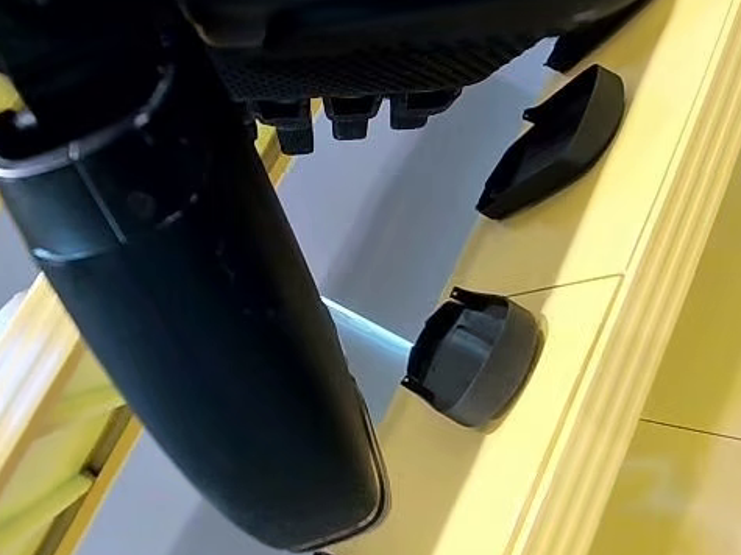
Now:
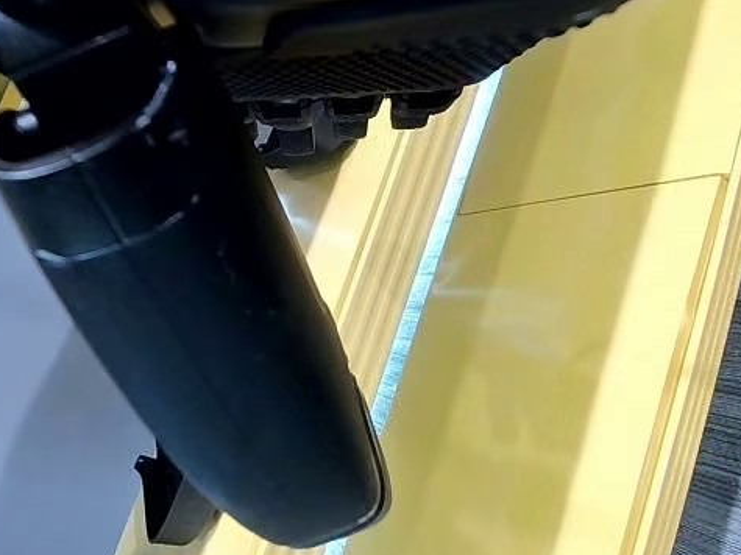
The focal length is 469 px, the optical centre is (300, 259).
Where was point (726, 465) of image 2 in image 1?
out of view
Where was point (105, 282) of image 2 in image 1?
on the gripper
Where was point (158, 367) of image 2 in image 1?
on the gripper
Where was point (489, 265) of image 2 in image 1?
[692, 500]
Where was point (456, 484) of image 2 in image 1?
out of view
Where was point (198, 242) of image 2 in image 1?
on the gripper
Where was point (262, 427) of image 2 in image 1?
on the gripper
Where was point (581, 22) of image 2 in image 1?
on the gripper
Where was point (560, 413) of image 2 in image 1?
out of view
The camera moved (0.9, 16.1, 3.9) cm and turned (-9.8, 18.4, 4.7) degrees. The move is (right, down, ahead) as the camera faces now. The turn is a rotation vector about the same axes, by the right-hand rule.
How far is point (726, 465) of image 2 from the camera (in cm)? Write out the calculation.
In image 1: out of view, so can't triangulate
Estimated depth ~ 57.7 cm
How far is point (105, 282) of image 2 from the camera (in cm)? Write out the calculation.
In image 1: it moves with the camera, so can't triangulate
Estimated depth ~ 6.1 cm
